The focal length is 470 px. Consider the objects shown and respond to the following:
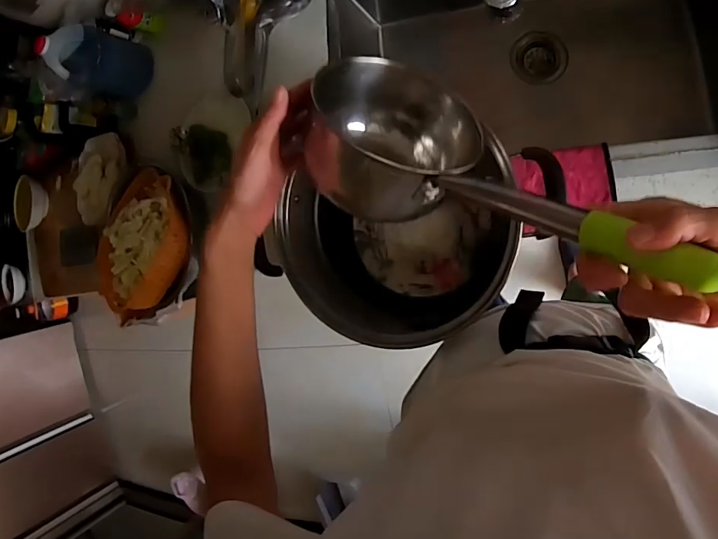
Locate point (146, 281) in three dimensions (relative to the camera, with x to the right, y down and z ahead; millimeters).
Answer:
(-374, 24, 755)

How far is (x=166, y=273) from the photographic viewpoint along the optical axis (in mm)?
753

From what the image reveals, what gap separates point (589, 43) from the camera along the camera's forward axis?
0.90m

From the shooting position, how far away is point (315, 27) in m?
0.73

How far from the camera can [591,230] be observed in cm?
24.3

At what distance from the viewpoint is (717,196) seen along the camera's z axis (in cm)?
52.2

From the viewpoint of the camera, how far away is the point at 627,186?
56.7 cm

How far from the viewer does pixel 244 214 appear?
379 millimetres

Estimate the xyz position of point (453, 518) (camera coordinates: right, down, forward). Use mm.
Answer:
(48, 155, 261)

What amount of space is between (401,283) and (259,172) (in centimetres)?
35.8

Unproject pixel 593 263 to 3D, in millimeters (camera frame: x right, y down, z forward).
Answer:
(137, -2, 254)

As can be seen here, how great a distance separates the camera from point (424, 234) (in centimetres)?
59.9

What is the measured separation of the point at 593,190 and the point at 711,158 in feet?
0.61

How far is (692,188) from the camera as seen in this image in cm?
53.0
